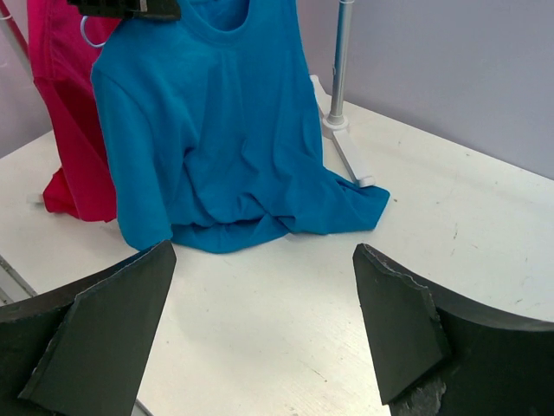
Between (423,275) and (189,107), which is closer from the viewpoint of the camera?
(189,107)

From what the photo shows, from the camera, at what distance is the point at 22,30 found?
0.66 meters

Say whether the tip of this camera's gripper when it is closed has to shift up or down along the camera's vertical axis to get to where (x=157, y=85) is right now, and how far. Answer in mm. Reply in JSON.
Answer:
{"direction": "up", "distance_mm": 150}

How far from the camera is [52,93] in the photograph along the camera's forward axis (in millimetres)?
382

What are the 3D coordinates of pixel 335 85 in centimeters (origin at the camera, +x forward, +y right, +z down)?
(63.4, 10.9, -23.9)

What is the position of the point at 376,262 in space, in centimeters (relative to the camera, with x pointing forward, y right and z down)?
(12.2, 3.5, 1.8)

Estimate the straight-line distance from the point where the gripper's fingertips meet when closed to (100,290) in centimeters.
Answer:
7.2

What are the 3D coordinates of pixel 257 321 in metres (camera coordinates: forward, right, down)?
(0.469, -0.027, 0.149)

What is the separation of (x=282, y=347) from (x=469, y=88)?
56.6 cm

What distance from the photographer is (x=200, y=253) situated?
54.0 cm

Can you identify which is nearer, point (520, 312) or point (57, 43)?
point (57, 43)

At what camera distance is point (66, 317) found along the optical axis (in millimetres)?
75

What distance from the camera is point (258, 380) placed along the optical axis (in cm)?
42.1

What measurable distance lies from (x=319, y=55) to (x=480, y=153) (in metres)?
0.41

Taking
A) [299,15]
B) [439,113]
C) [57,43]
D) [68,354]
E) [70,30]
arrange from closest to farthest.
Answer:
1. [68,354]
2. [57,43]
3. [70,30]
4. [439,113]
5. [299,15]

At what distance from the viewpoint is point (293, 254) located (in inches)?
21.11

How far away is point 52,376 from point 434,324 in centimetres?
8.3

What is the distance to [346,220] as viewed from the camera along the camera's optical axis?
54.9cm

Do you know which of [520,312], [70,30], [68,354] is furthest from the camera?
[520,312]

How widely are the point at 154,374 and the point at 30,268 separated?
0.922ft

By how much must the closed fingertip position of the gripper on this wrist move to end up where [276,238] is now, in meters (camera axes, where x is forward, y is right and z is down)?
(0.405, 0.005, 0.025)

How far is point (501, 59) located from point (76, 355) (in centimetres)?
70.9

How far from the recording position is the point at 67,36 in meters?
0.42

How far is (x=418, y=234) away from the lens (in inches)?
21.79

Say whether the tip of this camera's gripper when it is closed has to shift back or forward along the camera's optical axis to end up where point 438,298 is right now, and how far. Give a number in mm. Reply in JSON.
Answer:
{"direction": "back", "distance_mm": 63}

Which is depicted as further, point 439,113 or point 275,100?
point 439,113

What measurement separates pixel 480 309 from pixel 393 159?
628mm
